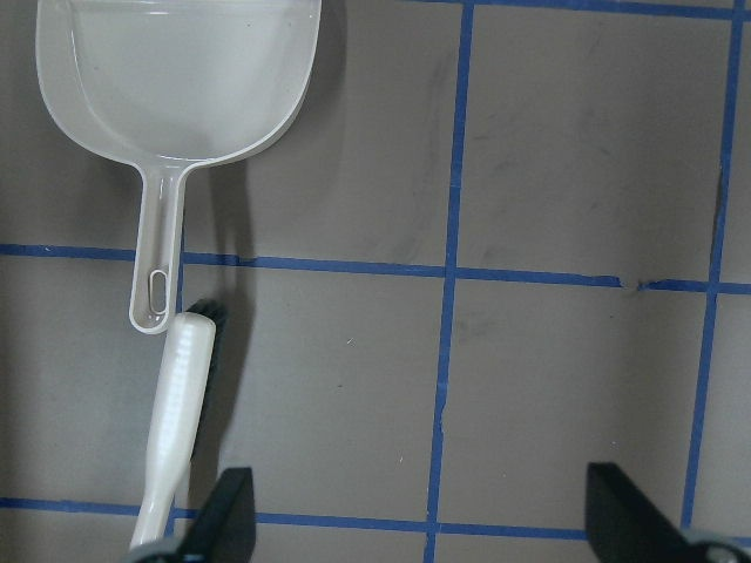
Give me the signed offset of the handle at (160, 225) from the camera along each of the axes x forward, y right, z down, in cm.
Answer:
(41.0, -16.3, -4.3)
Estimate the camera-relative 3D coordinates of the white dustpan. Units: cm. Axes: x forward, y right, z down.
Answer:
(47.3, -17.9, -16.9)
